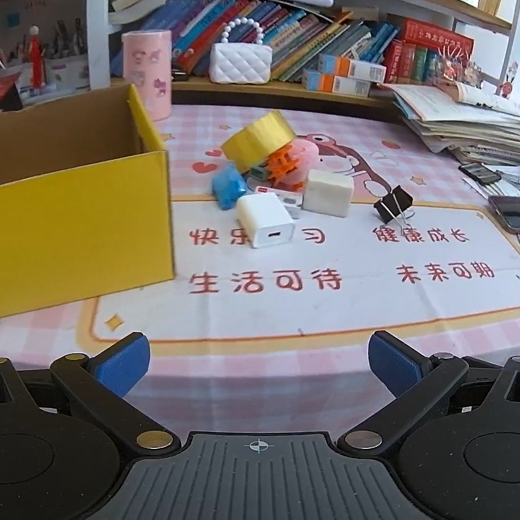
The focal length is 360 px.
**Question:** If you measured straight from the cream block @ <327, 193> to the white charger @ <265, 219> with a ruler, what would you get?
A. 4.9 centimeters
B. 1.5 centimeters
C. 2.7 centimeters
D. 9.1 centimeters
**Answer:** D

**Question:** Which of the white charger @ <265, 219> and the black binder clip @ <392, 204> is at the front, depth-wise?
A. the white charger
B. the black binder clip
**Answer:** A

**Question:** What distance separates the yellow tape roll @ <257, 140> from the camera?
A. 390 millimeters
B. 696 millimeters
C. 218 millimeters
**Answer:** A

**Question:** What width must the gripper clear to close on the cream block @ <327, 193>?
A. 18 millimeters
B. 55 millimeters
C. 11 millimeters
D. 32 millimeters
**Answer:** B

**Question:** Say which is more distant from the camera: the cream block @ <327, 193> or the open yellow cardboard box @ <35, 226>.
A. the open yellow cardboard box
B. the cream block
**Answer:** B

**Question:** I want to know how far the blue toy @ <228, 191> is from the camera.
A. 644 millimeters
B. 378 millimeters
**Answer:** B

